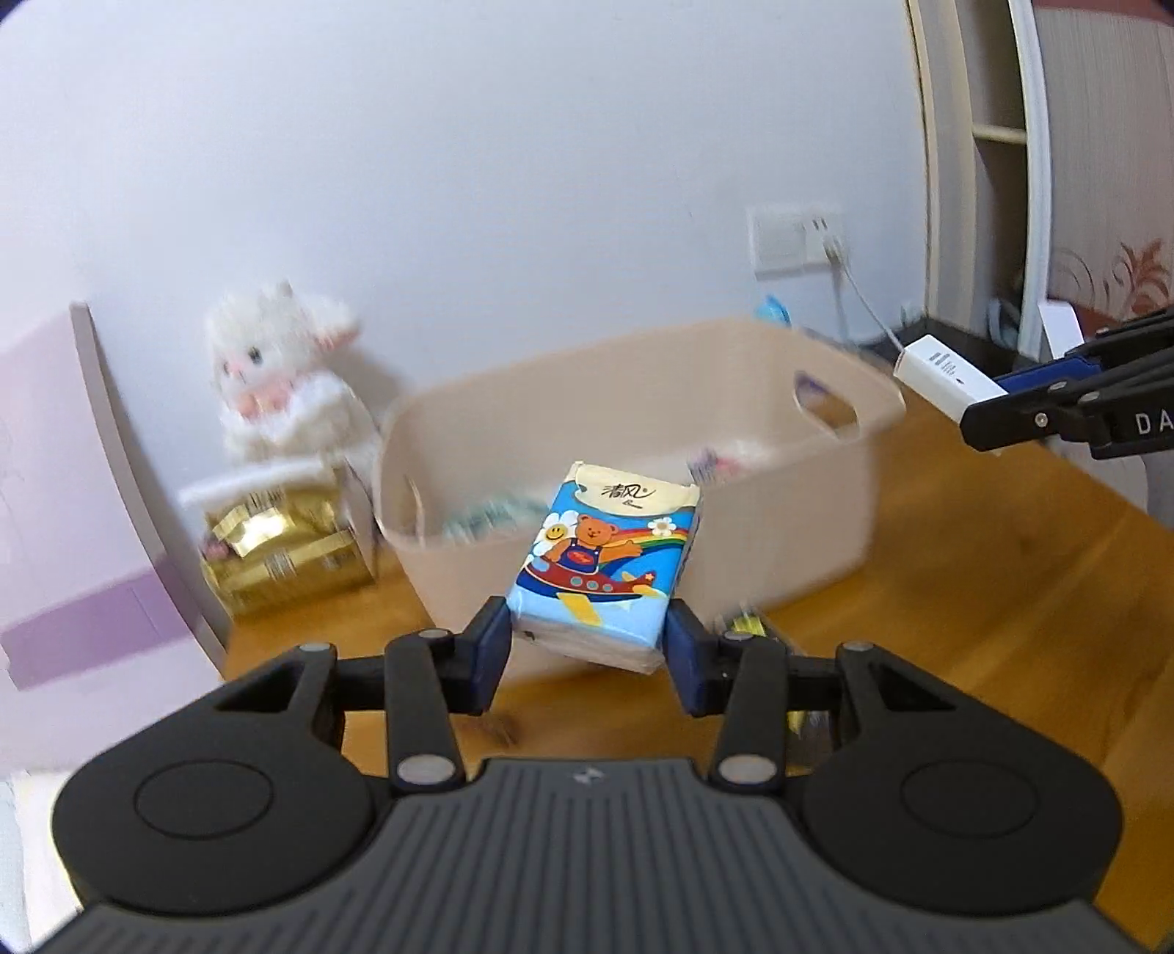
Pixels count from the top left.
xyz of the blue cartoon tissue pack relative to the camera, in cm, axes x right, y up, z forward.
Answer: (0.4, -2.5, 15.6)
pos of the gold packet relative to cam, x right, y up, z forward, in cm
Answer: (-23.2, -5.9, 36.5)
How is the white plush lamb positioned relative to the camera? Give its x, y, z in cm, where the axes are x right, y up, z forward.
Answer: (-26.8, 9.2, 41.9)
